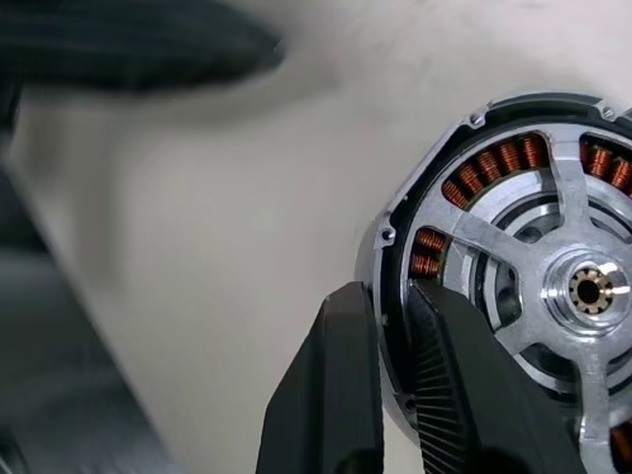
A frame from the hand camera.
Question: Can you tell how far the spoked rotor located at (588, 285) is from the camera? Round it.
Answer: About 0.10 m

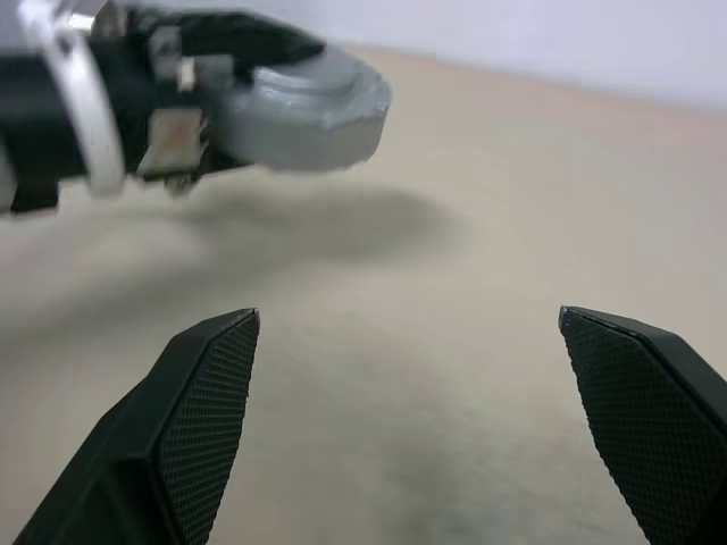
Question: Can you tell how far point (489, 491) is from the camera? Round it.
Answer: About 0.16 m

